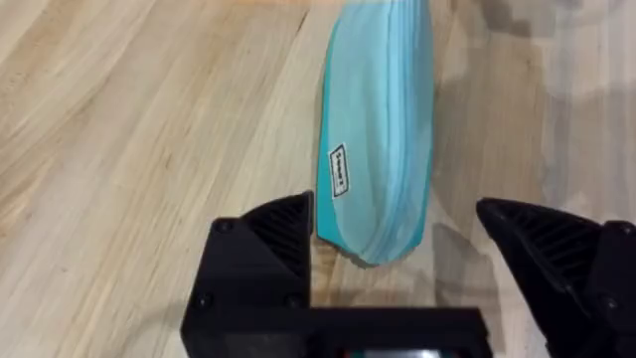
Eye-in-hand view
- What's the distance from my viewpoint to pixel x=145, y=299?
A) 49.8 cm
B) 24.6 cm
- B
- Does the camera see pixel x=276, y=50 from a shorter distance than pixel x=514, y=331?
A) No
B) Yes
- A
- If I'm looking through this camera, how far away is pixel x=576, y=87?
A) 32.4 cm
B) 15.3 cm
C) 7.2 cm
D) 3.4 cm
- A
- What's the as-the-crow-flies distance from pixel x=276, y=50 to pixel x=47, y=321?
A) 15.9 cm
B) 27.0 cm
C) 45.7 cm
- B
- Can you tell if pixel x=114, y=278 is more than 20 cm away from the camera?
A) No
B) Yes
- B
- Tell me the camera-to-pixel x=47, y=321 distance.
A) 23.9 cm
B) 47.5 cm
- A
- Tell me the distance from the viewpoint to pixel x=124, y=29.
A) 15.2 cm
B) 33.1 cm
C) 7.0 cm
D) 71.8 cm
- B
